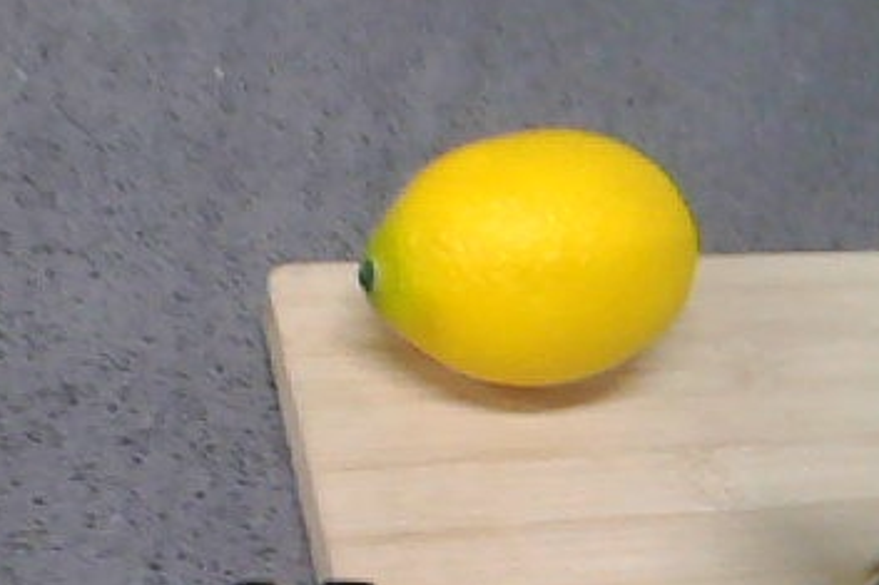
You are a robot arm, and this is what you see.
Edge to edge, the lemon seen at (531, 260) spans 7 cm.
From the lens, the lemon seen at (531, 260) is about 29 cm away.
